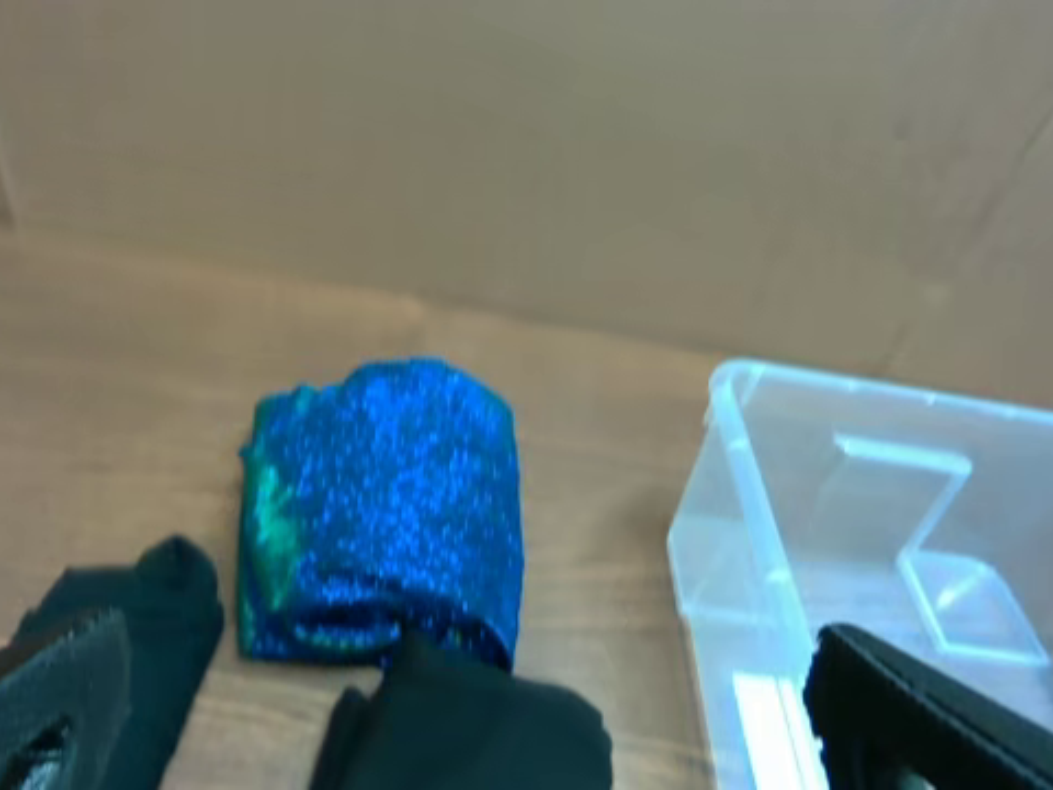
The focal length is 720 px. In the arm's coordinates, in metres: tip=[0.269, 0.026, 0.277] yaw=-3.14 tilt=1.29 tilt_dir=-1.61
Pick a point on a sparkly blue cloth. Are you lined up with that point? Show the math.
Sparkly blue cloth: pixel (382, 481)
Where the gripper would land if lowered straight down: below the image
Error right in the image ≈ -0.010 m
Error up in the image ≈ 0.213 m
Image right, in the arm's axes = (cos(yaw), sin(yaw)) = (cos(-3.14), sin(-3.14)) = (-1.000, -0.002)
Image up, in the arm's axes = (-sin(yaw), cos(yaw)) = (0.002, -1.000)
Move = error right × image right + error up × image up = -0.010 × (-1.000, -0.002) + 0.213 × (0.002, -1.000) = (0.010, -0.213) m
Target = tip + move = (0.269, 0.026) + (0.010, -0.213) = (0.279, -0.187) m
Distance to move = √(0.010² + (-0.213)²) = 0.213 m
Lined up (within 0.02 m)? 0.213 ≥ 0.02, so no
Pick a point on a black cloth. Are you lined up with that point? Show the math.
Black cloth: pixel (459, 727)
Where the gripper would land if lowered straight down: below the image
Error right in the image ≈ 0.037 m
Error up in the image ≈ 0.089 m
Image right, in the arm's axes = (cos(yaw), sin(yaw)) = (cos(-3.14), sin(-3.14)) = (-1.000, -0.002)
Image up, in the arm's axes = (-sin(yaw), cos(yaw)) = (0.002, -1.000)
Move = error right × image right + error up × image up = 0.037 × (-1.000, -0.002) + 0.089 × (0.002, -1.000) = (-0.037, -0.089) m
Target = tip + move = (0.269, 0.026) + (-0.037, -0.089) = (0.232, -0.063) m
Distance to move = √((-0.037)² + (-0.089)²) = 0.096 m
Lined up (within 0.02 m)? 0.096 ≥ 0.02, so no
